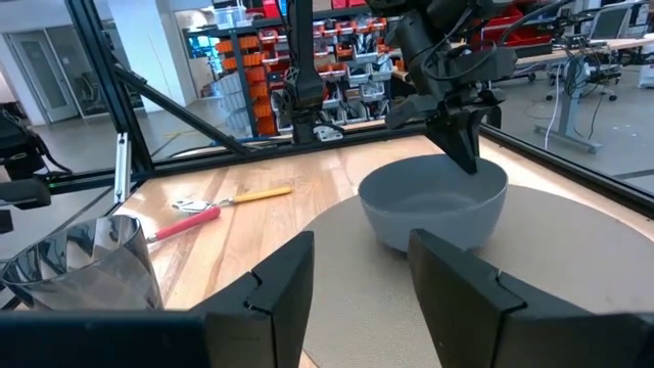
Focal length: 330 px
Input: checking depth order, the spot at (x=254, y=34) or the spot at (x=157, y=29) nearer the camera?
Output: the spot at (x=254, y=34)
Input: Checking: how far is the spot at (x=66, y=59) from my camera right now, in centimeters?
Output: approximately 452.0 cm
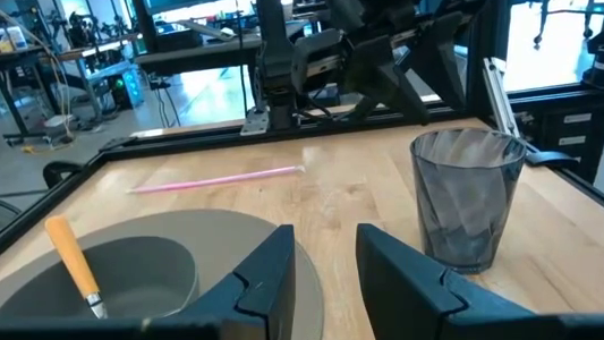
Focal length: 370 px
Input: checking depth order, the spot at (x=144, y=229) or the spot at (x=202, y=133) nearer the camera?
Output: the spot at (x=144, y=229)
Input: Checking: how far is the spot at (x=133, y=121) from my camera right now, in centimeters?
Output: approximately 380.7 cm
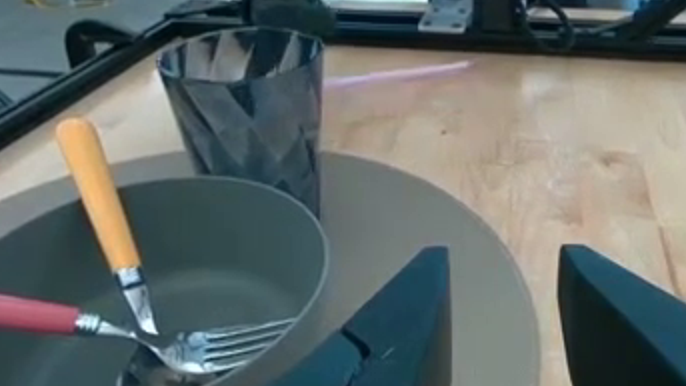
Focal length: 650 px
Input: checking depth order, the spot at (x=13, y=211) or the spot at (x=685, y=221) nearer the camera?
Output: the spot at (x=685, y=221)
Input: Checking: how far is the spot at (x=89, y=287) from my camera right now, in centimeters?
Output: approximately 36.1 cm
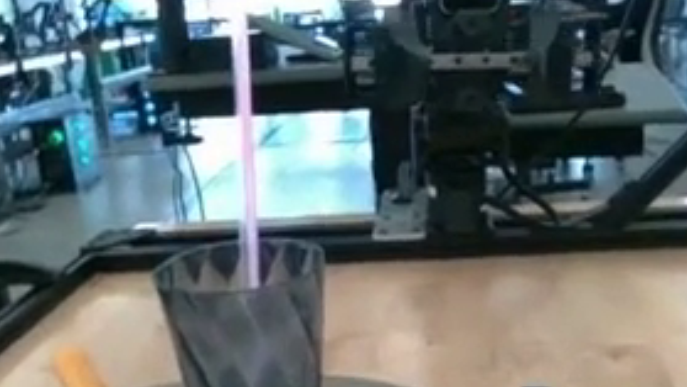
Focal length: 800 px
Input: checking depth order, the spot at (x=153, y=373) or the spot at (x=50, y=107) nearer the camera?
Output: the spot at (x=153, y=373)
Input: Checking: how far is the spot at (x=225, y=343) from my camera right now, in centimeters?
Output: approximately 41.4 cm
